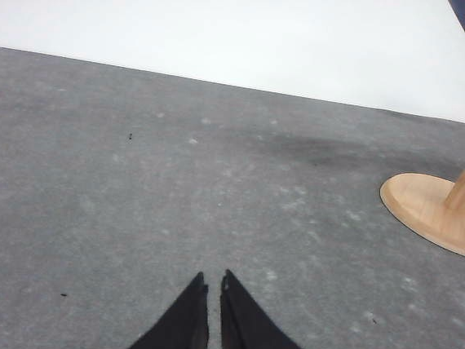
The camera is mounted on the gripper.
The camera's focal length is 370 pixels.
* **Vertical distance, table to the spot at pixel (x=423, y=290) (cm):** 0.0
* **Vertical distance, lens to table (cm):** 20.7
